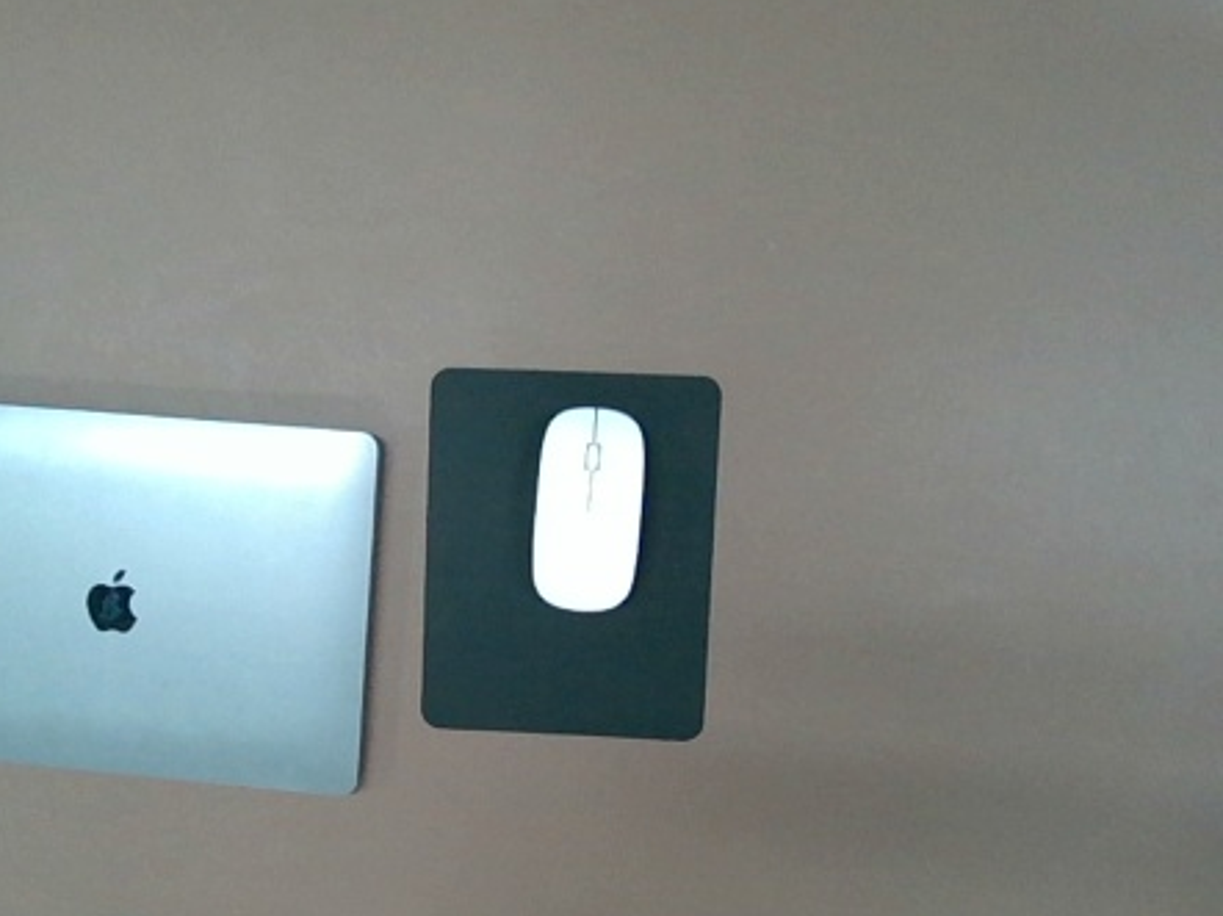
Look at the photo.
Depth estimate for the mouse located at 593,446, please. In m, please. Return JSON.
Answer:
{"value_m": 0.601}
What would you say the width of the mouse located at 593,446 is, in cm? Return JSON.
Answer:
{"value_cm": 5.8}
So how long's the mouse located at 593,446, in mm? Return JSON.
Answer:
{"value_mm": 114}
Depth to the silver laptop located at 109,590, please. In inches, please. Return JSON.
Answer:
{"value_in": 24.8}
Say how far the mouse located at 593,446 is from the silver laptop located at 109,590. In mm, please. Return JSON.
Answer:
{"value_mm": 295}
